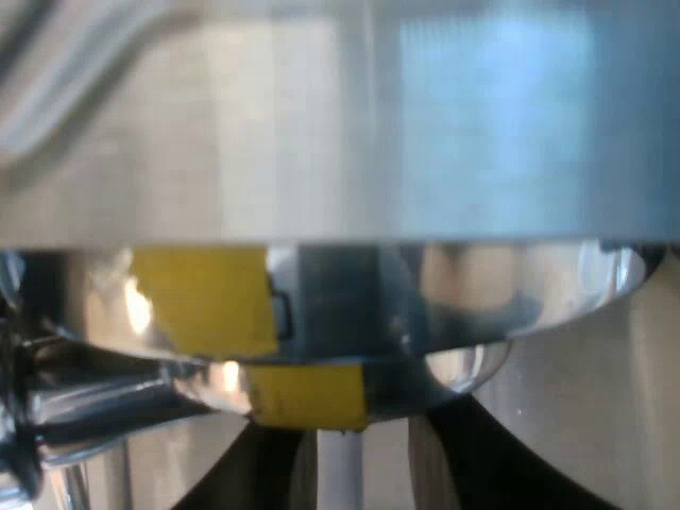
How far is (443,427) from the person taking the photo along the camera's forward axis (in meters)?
0.08
